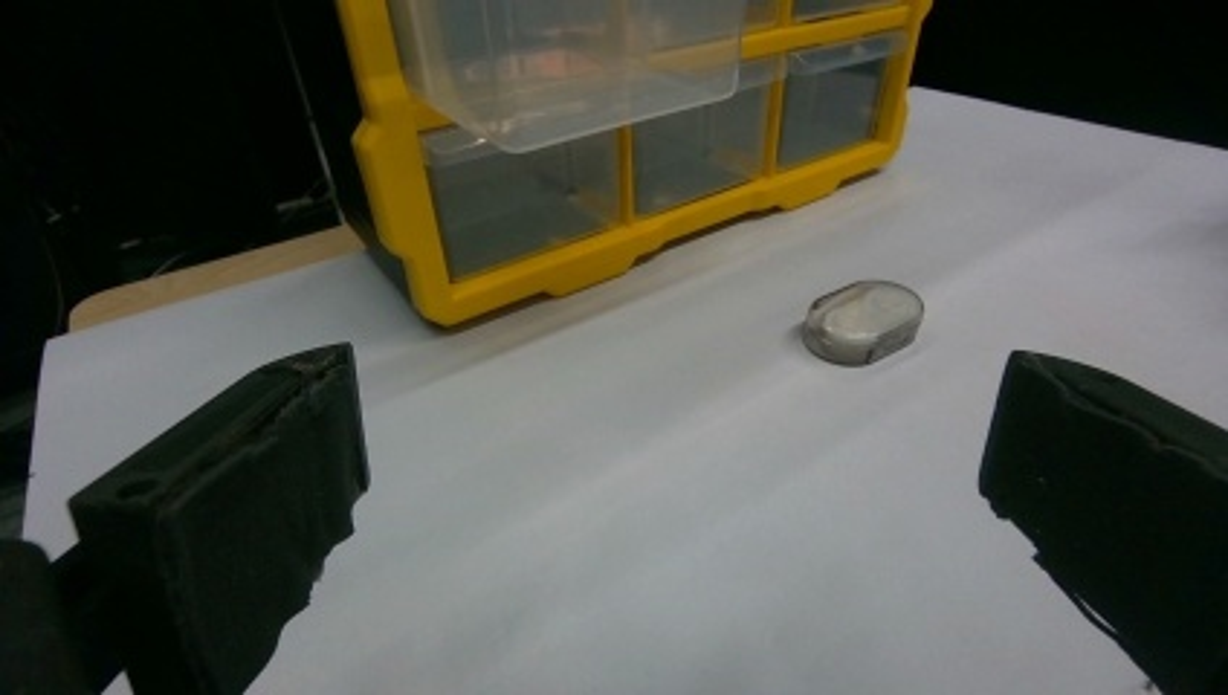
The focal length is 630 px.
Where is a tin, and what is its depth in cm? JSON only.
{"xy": [864, 319], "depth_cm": 30.9}
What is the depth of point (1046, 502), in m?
0.08
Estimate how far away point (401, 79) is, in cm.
26.5
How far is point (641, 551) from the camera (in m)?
0.23
